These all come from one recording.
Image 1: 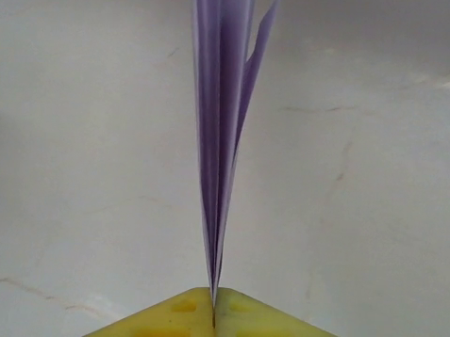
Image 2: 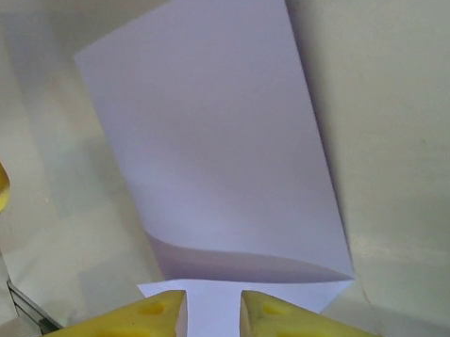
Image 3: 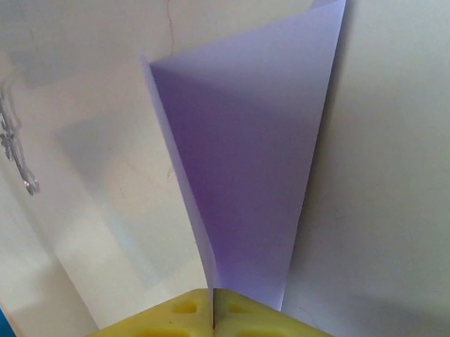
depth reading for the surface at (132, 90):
16.4 cm
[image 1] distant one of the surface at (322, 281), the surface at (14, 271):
The surface at (14, 271)
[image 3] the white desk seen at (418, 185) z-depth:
8.2 cm
